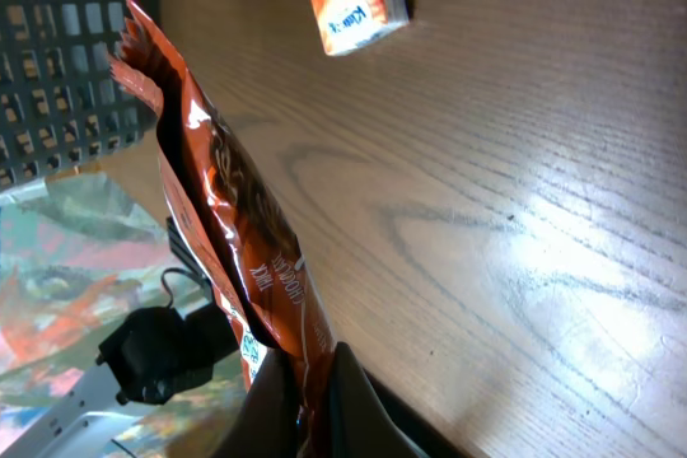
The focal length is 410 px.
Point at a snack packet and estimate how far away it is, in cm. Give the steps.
Position in the image: (355, 20)
Opposite edges: (319, 27), (396, 27)
Apparent span = 396 - 319 = 77 px
True span ≈ 4.7 cm
Distance = focal length * true span / apparent span = 410 * 4.7 / 77 = 25.0 cm
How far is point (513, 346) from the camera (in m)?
0.257
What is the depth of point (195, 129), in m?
0.086
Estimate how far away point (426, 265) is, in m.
0.288
